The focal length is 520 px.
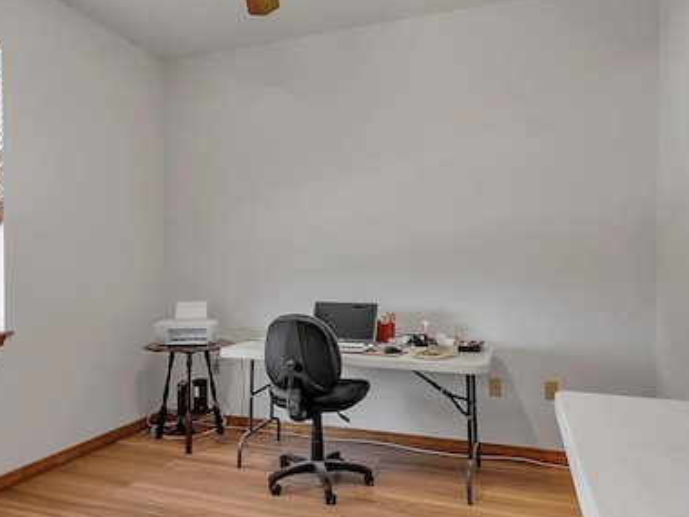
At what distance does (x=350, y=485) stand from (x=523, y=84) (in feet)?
7.94

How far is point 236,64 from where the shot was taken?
12.0 ft

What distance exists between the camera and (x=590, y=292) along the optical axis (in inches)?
117

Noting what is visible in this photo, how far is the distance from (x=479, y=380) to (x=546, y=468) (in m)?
0.59

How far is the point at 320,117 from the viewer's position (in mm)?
3479

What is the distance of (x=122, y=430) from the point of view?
10.8ft

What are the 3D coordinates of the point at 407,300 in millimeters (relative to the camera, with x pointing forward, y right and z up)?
(3254, 377, -266)

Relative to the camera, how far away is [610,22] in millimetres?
3005

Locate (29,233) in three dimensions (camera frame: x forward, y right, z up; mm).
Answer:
(2689, -1689, 134)

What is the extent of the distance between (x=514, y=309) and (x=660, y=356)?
2.44ft

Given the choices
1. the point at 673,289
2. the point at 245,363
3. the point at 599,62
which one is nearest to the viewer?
the point at 673,289

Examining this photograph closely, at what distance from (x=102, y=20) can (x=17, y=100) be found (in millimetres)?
872

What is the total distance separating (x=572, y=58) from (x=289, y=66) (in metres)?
1.71

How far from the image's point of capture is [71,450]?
2.87 meters

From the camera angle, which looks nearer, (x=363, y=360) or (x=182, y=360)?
(x=363, y=360)

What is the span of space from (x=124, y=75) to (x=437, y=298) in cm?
251

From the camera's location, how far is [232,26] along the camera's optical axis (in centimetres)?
334

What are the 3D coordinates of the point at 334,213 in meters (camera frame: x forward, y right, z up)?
(3.42, -0.08, 0.29)

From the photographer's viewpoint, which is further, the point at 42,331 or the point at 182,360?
the point at 182,360

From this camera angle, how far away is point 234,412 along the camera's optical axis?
359 centimetres

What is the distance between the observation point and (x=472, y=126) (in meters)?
3.20

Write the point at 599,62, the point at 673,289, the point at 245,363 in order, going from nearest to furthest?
the point at 673,289, the point at 599,62, the point at 245,363
